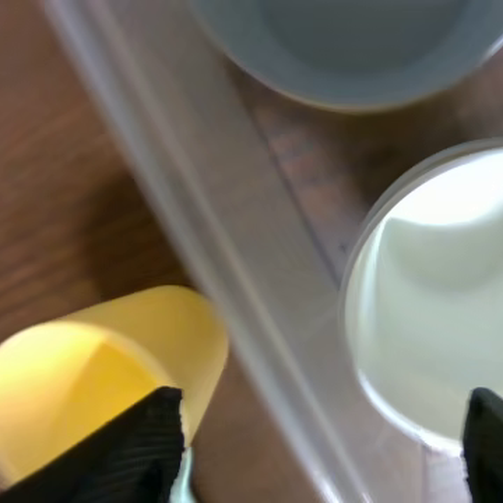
Input: Is 30 cm of forward travel enough to carry the fingertips beyond the point where they line up with the container at (x=264, y=172)? Return a boolean.
Output: true
Input: Where is the container at (x=264, y=172) relative to the yellow cup at (x=31, y=404) in the image, left or right?
Output: right
Input: On screen, must the yellow cup at (x=31, y=404) move down or up to reach the container at (x=264, y=172)?
Output: up
Input: would the gripper's fingertips end up beyond the yellow cup at (x=31, y=404) after going 12 cm forward? Return a boolean.
Output: true
